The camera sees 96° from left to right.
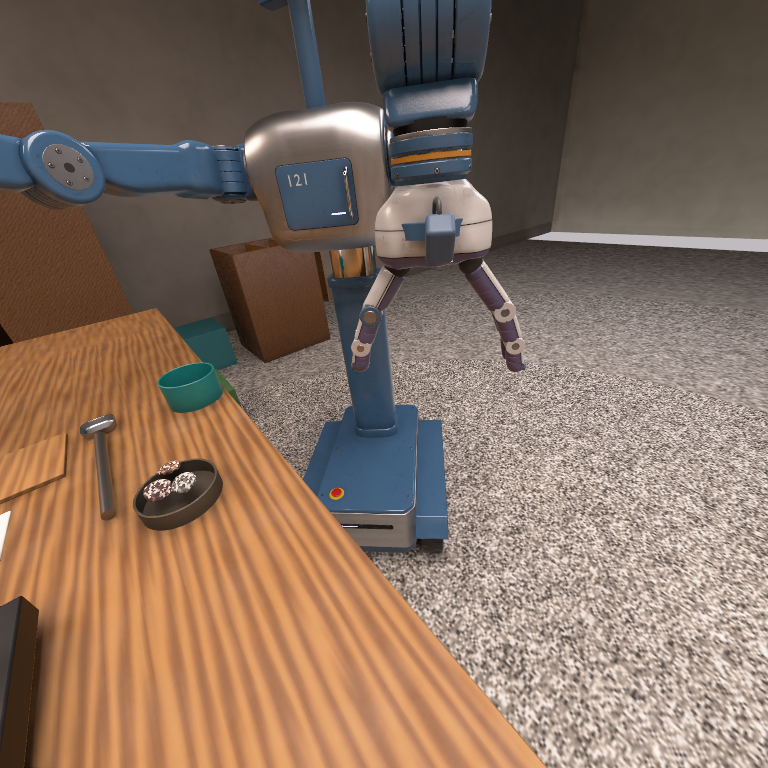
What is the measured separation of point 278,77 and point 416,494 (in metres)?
3.583

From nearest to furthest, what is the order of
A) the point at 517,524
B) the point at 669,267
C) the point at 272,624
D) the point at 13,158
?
1. the point at 272,624
2. the point at 13,158
3. the point at 517,524
4. the point at 669,267

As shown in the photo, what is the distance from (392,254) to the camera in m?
0.268

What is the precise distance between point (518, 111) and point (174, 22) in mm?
4311

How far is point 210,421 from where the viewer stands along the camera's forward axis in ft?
2.002

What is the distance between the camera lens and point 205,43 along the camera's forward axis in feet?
8.287

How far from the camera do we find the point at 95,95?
2277 millimetres

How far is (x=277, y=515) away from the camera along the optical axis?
1.372 feet

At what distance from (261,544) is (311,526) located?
5.7cm

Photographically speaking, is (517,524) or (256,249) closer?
(517,524)

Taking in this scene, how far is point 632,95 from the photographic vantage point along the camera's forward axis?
15.813 feet

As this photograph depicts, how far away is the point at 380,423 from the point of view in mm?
1289

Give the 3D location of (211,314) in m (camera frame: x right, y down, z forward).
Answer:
(-1.616, -0.651, 3.192)

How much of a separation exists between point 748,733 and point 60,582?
4.385ft

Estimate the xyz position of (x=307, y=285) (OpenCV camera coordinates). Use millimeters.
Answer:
(-589, -758, 2622)

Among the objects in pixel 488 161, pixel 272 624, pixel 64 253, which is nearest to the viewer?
pixel 272 624

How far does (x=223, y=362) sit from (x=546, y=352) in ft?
7.750

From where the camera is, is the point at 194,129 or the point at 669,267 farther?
the point at 669,267

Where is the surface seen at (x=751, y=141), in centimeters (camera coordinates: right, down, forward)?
(449.9, -296.8, 416.9)

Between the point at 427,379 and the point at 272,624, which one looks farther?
the point at 427,379

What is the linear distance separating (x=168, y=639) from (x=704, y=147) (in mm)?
6938

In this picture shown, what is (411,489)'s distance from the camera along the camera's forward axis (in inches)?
42.90

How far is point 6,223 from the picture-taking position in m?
1.533
